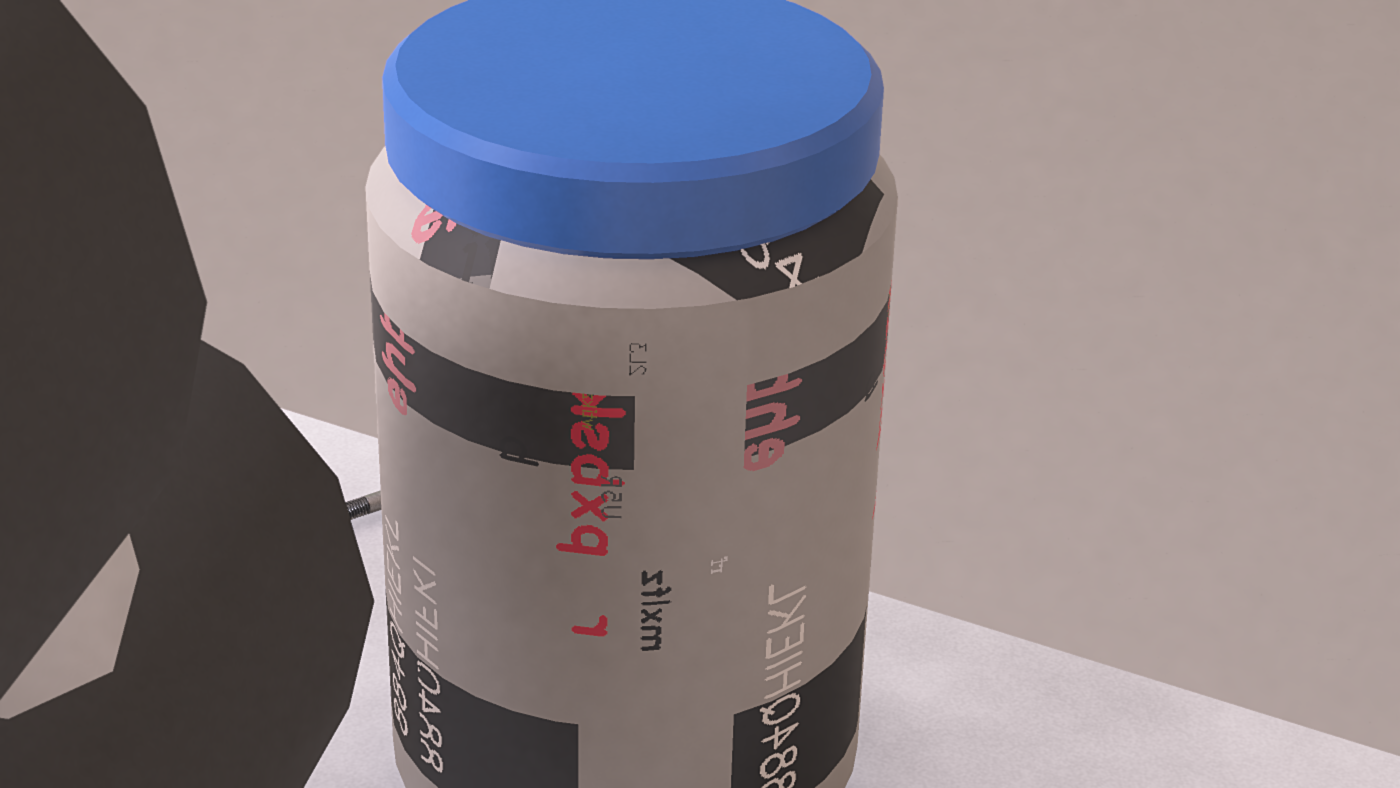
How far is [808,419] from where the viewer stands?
364 millimetres

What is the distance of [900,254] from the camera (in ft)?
8.11

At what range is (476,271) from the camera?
34.8 cm

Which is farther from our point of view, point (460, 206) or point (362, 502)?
point (362, 502)

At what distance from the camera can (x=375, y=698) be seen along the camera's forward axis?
44.7 centimetres

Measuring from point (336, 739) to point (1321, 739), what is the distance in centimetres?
17.8

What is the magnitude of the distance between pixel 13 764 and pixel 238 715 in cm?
4.0

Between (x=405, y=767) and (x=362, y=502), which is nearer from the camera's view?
(x=405, y=767)

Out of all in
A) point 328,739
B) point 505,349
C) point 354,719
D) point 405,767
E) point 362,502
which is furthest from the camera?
point 362,502

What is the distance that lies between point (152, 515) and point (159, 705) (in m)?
0.02

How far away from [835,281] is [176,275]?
0.504 feet

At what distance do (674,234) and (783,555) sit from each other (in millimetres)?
59

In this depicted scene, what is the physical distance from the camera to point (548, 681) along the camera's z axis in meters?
0.38

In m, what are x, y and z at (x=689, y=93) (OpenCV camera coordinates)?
(-0.002, -0.044, 0.358)

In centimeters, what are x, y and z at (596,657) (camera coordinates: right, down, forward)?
(-1.6, 4.0, 37.3)

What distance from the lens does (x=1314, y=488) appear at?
83.09 inches

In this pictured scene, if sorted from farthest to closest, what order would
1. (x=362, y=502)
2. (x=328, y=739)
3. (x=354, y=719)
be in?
(x=362, y=502), (x=354, y=719), (x=328, y=739)

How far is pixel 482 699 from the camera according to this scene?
1.264 feet

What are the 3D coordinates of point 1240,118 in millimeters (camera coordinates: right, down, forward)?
(617, -315, 2785)

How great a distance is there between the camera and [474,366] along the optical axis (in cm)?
35.4

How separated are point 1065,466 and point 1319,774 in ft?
5.61

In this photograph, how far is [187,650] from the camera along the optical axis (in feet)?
0.91
